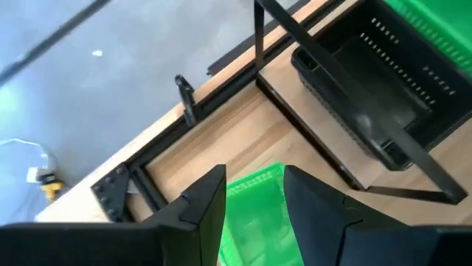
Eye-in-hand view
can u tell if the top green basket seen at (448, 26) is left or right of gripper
Right

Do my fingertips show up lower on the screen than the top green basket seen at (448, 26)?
Yes

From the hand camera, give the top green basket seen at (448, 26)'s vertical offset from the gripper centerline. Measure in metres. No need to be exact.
0.08 m up

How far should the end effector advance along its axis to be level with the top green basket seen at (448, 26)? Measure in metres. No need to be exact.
0.17 m

